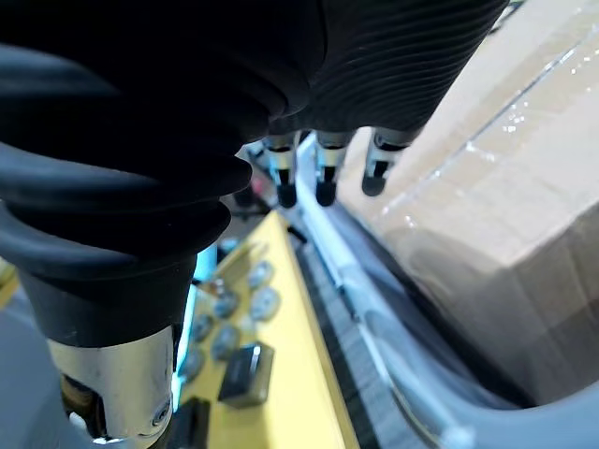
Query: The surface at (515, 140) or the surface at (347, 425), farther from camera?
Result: surface at (347, 425)
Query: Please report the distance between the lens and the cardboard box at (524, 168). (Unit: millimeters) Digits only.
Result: 151
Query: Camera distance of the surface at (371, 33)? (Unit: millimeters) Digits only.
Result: 62
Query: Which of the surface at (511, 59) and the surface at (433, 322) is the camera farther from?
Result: surface at (511, 59)
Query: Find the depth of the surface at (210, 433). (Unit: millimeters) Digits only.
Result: 533
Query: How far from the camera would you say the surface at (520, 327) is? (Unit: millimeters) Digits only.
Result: 139
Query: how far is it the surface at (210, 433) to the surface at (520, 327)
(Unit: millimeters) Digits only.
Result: 583
